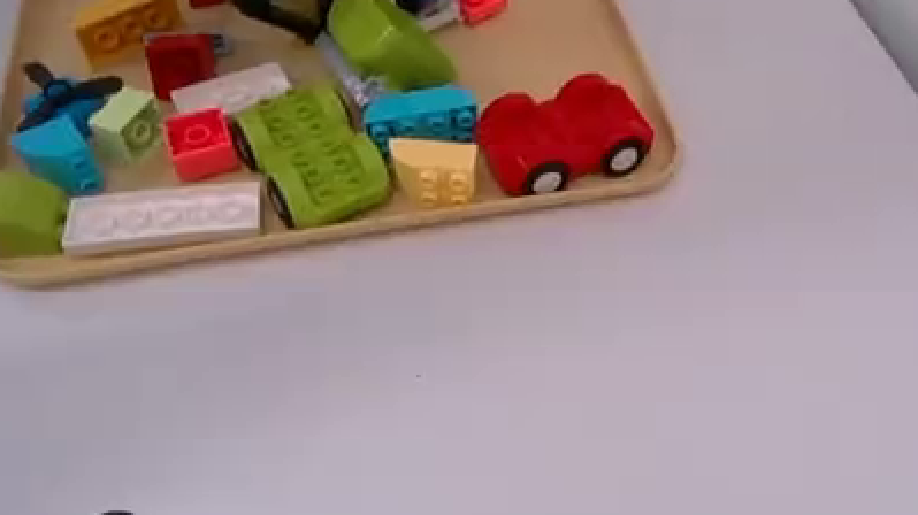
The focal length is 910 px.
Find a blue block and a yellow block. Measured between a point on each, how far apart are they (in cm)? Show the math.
Blue block: at (54, 148), depth ≈ 46.5 cm
Yellow block: at (435, 171), depth ≈ 47.9 cm
Gap across the image ≈ 19.7 cm
Depth gap = 47.9 - 46.5 = 1.4 cm
Distance = √(gap across the image² + depth gap²) = √(19.7² + 1.4²) = 19.7 cm
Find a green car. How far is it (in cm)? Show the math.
Position in the image: (323, 171)
Edges: (268, 179), (360, 133)
Apparent size = √((360 - 268)² + (179 - 133)²) = 103 px
True size ≈ 5.5 cm
Distance from the camera = focal length × true size / apparent size = 910 × 5.5 / 103 = 48.6 cm
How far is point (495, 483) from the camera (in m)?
0.405
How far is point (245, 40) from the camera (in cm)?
57.7
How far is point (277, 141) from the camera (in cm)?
49.2
